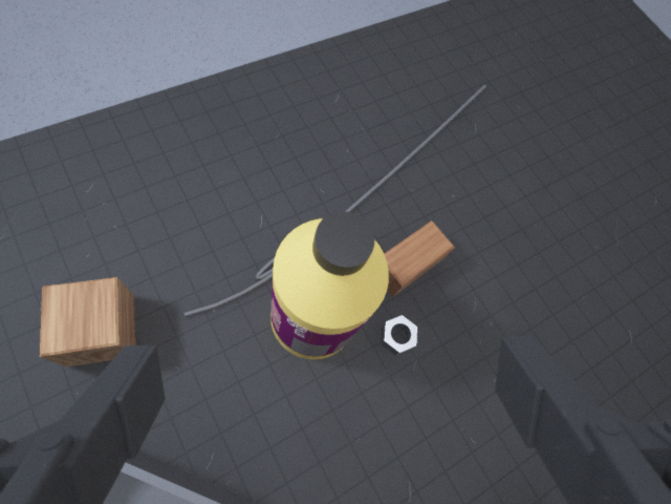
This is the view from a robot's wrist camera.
farther target (the nut seen at column 405, row 328, the block seen at column 86, row 321) = The nut.
closer to viewer the point at column 393, row 237 vs the bottle seen at column 326, row 285 = The bottle seen at column 326, row 285.
more distant of the point at column 129, row 78 / the point at column 521, row 149 = The point at column 129, row 78.
z offset the point at column 385, row 467 from the point at column 29, row 471 = 10 inches.
straight-line distance the bottle seen at column 326, row 285 to the nut seen at column 405, row 328 = 6 inches.
the point at column 652, row 93 depth value = 21 inches.
